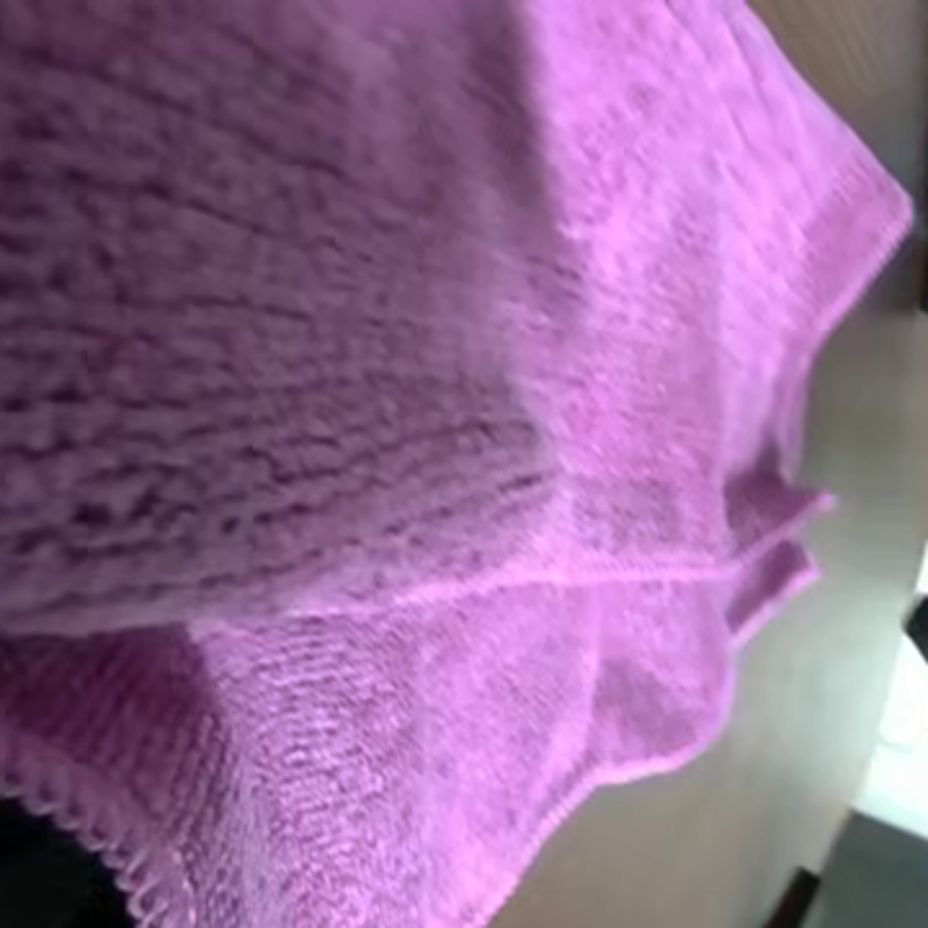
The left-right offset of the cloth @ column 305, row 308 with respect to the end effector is 3.3 cm to the left.
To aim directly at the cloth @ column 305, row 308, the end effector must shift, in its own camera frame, up.
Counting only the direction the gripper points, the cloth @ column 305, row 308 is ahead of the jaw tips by 2.7 cm.
